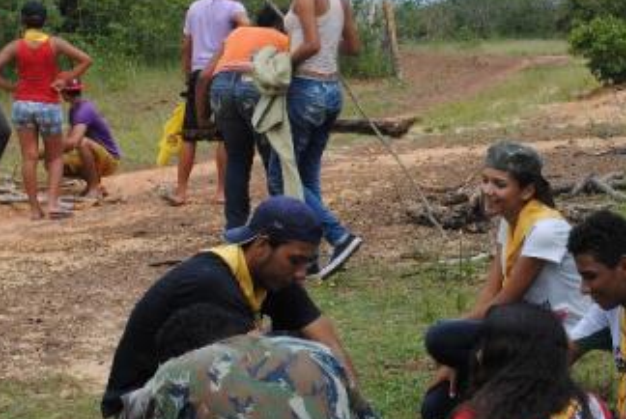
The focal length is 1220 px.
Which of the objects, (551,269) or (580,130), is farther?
(580,130)

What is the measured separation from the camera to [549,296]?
439 centimetres

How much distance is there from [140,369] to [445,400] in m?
1.10

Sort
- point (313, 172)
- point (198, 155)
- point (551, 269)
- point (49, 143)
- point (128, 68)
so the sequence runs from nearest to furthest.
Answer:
point (551, 269), point (313, 172), point (49, 143), point (198, 155), point (128, 68)

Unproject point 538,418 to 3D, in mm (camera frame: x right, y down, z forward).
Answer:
(554, 513, 3012)

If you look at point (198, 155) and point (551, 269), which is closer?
point (551, 269)

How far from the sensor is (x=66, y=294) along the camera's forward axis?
22.2 ft

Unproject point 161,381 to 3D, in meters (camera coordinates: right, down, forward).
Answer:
(-0.35, 0.39, 2.84)

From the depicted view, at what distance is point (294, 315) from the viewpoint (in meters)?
4.02

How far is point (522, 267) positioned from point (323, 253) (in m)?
3.05

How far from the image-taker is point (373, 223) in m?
8.17

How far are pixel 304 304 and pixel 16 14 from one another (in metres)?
16.6

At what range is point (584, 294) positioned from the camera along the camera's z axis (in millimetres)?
3974

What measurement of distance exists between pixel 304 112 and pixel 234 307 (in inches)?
110

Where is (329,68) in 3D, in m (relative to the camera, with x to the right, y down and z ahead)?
(0.09, -0.74, 6.36)

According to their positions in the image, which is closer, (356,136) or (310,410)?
(310,410)

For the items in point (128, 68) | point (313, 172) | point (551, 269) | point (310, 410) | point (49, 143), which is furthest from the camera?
point (128, 68)

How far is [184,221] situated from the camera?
8.57m

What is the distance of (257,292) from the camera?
3837 mm

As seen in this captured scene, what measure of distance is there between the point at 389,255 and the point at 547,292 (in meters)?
2.84

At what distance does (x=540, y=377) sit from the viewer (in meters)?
3.07

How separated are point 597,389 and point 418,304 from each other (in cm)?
157

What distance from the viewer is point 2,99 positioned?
17438 mm
